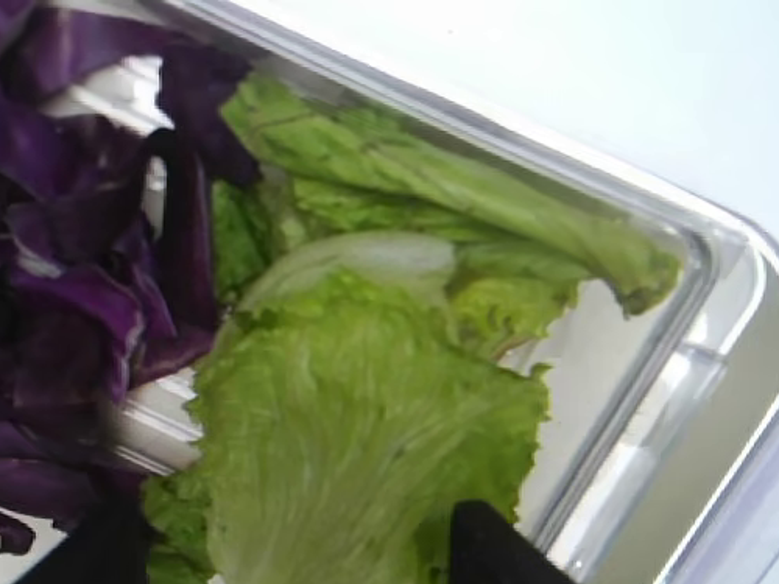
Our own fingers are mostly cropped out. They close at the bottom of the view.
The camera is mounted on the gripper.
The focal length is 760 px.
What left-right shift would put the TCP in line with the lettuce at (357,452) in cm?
right 1.1cm
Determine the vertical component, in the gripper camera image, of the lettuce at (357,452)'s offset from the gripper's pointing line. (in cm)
up 0.4cm
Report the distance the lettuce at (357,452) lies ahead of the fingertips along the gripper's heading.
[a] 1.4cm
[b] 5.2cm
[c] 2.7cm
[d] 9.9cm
[c]
